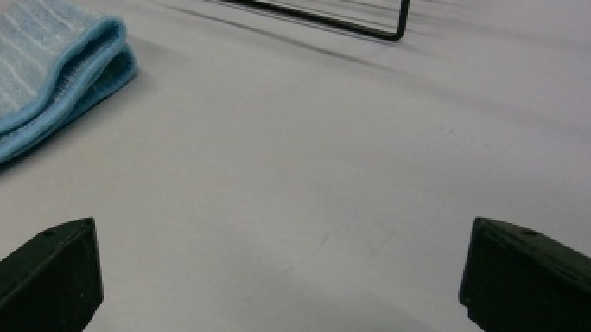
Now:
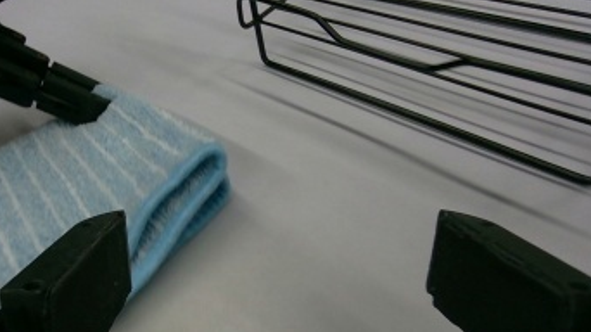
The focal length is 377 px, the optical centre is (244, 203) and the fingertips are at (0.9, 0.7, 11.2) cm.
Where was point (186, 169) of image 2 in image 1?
[90, 32]
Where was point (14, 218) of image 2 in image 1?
out of view
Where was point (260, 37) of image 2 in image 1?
out of view
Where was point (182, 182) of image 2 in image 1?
[88, 44]
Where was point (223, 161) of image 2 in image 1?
[122, 30]
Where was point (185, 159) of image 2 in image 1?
[88, 27]
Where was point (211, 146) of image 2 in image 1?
[109, 17]
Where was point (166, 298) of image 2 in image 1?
[79, 136]
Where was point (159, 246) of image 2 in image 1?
[71, 91]
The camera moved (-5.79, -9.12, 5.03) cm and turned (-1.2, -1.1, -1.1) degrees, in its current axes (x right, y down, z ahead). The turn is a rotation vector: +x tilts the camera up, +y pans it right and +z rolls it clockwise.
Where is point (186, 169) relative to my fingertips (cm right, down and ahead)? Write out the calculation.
In image 1: (90, 32)
Lens distortion: small
With the camera's turn undone = (90, 32) rotated by (1.2, 1.1, 1.1) degrees = (100, 21)
Shift in y = 21 − 169 = -148 px
Pixels from centre = 21 − 203 = -182 px
Depth = (focal length × move down − pixels from centre × move ahead) ÷ shift = (377 × (-9.12) − (-182) × 5.03) ÷ (-148) = (-3438.24 − (-915.46)) ÷ (-148) = -2522.78 ÷ (-148) = 17.0 cm
Right of the camera = (x − centre x) × depth ÷ focal length = (186 − 244) × 17.0 ÷ 377 = -2.6 cm
Down from the camera = (y − centre y) × depth ÷ focal length = (169 − 203) × 17.0 ÷ 377 = -1.5 cm
From the fingertips = (right, down, depth) − fingertips = (-2.6, -1.5, 17.0) − (0.9, 0.7, 11.2) = (-3.5, -2.2, 5.8) cm
Would the fingertips close on that exact spot? no
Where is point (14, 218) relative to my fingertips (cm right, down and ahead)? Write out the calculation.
In image 1: out of view, so can't triangulate
Estimated depth ≈ 19.4 cm
Right of the camera = (x − centre x) × depth ÷ focal length = (14 − 244) × 19.4 ÷ 377 = -11.8 cm
Down from the camera = (y − centre y) × depth ÷ focal length = (218 − 203) × 19.4 ÷ 377 = 0.8 cm
From the fingertips = (right, down, depth) − fingertips = (-11.8, 0.8, 19.4) − (0.9, 0.7, 11.2) = (-12.7, 0.1, 8.2) cm
Would the fingertips close on that exact spot? no
